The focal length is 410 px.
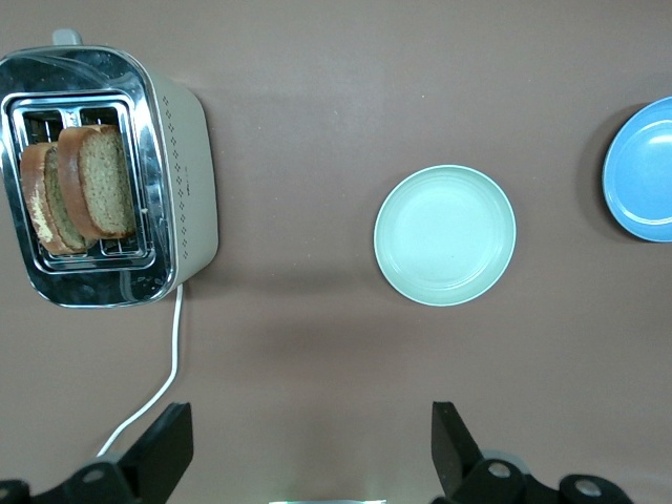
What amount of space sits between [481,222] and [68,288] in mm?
511

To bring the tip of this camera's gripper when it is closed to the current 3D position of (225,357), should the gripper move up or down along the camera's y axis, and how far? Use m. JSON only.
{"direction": "down", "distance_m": 0.091}

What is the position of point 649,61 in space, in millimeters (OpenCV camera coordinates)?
(419, -264, 547)

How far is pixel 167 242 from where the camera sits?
1.335ft

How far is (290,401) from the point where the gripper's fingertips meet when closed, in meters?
0.50

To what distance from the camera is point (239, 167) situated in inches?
22.17

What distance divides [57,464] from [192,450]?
684 millimetres

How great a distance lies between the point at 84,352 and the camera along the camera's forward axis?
610 millimetres

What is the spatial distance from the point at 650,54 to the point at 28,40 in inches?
32.46

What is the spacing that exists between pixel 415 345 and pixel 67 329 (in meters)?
0.52

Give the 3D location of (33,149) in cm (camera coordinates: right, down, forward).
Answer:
(-27.0, -9.4, 35.5)

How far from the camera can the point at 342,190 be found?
1.878 feet

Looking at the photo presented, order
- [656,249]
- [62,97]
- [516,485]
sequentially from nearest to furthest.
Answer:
[516,485], [62,97], [656,249]

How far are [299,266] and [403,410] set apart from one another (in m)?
0.28

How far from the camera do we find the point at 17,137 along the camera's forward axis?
1.247 feet

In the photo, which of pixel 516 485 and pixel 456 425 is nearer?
pixel 516 485

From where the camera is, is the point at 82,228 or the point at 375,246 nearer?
the point at 82,228

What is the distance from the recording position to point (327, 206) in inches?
22.69

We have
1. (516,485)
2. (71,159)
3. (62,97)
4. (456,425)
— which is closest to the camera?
(516,485)

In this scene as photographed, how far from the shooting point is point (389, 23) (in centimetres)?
53.2

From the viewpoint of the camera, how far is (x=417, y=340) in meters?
0.62

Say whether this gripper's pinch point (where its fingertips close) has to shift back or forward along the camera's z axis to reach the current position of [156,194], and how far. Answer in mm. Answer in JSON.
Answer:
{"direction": "forward", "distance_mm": 229}

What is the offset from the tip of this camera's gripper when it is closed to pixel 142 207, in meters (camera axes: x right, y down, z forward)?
(-0.182, -0.110, 0.231)

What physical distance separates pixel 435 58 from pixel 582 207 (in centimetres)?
29.8

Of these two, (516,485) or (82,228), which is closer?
(516,485)

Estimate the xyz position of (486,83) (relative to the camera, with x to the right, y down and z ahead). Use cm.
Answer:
(20.0, -23.5, 54.9)

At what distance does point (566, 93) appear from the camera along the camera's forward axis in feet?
1.81
